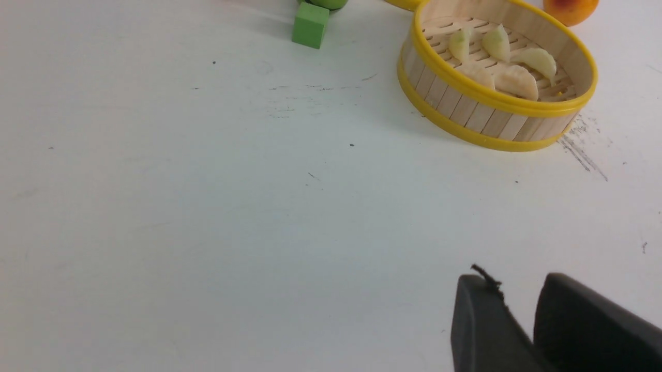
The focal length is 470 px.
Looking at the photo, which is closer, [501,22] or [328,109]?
[328,109]

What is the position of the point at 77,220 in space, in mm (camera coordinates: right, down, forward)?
(-200, 22, 368)

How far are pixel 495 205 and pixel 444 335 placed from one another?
0.519 ft

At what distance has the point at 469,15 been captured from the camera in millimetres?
624

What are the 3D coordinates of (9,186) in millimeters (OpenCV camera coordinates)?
(-259, -5, 374)

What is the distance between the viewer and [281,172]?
1.438ft

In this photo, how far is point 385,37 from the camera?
2.019ft

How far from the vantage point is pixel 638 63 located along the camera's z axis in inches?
28.04

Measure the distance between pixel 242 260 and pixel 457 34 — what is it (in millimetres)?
393

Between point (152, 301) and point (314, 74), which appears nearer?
point (152, 301)

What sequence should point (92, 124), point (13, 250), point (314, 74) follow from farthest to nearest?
point (314, 74) → point (92, 124) → point (13, 250)

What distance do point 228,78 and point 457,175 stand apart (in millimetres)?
265

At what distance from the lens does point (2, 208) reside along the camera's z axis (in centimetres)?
36.1

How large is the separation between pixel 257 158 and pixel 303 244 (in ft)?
0.34

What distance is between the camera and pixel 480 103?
19.01 inches

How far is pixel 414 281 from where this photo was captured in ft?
1.29

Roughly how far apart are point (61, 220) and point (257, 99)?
0.719 feet

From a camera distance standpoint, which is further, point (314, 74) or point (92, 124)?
point (314, 74)

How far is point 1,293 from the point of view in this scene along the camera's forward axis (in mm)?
322

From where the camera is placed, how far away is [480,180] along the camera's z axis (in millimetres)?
485

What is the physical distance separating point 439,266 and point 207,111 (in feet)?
0.89

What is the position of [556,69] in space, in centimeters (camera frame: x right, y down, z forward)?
(27.0, -14.9, 56.8)

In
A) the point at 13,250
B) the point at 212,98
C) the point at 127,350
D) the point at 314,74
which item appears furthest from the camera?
the point at 314,74
